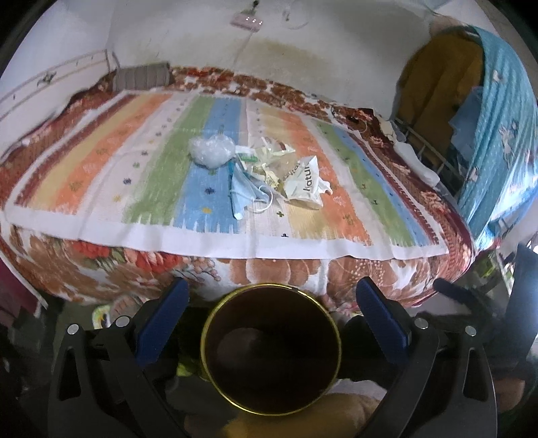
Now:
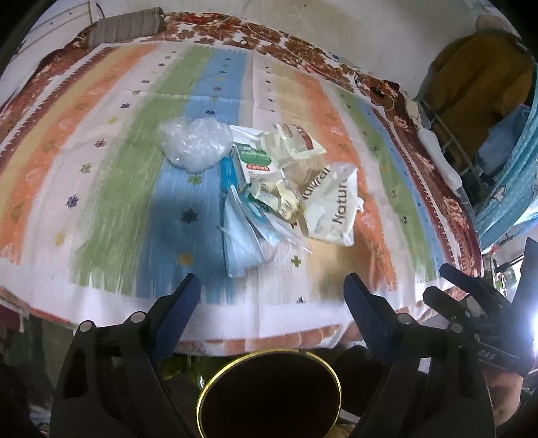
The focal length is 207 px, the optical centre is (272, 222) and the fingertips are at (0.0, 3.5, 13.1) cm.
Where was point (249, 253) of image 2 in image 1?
[247, 199]
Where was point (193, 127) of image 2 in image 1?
[210, 139]
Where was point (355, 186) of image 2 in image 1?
[316, 168]
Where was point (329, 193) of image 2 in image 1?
[299, 175]
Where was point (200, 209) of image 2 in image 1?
[216, 187]
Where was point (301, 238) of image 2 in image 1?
[284, 203]
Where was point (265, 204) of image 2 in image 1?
[256, 179]
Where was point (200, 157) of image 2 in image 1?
[215, 156]
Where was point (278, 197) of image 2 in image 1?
[264, 175]
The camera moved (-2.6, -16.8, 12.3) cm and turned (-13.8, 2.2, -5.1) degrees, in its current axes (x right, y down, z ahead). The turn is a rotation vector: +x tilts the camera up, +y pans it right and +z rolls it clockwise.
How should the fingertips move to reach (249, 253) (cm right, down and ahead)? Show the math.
Match in image 1: (247, 199)
Lens distortion: small
Without the rotation = (247, 199) rotated by (13.8, -2.2, 5.1) degrees = (242, 143)
Disparity in y = 143 - 253 = -110 px
Pixels from centre = 143 - 222 = -79 px
Depth = (focal length * move down - pixels from centre * move ahead) / disparity = (207 * (-16.8) - (-79) * 12.3) / (-110) = (-3477.6 - (-971.7)) / (-110) = -2505.9 / (-110) = 22.8 cm
Right of the camera = (x - centre x) * depth / focal length = (249 - 272) * 22.8 / 207 = -2.5 cm
Down from the camera = (y - centre y) * depth / focal length = (253 - 222) * 22.8 / 207 = 3.4 cm
From the fingertips = (right, down, depth) - fingertips = (-2.5, 3.4, 22.8) - (0.0, 3.5, 13.1) = (-2.5, -0.1, 9.7) cm
Between the fingers? no
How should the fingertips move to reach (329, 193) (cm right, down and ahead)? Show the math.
Match in image 1: (299, 175)
Lens distortion: small
Without the rotation = (299, 175) rotated by (13.8, -2.2, 5.1) degrees = (300, 121)
Disparity in y = 121 - 193 = -72 px
Pixels from centre = 121 - 222 = -101 px
Depth = (focal length * move down - pixels from centre * move ahead) / disparity = (207 * (-16.8) - (-101) * 12.3) / (-72) = (-3477.6 - (-1242.3)) / (-72) = -2235.3 / (-72) = 31.0 cm
Right of the camera: about 8.9 cm
Down from the camera: about -4.6 cm
From the fingertips = (right, down, depth) - fingertips = (8.9, -4.6, 31.0) - (0.0, 3.5, 13.1) = (8.9, -8.1, 17.9) cm
Between the fingers? no
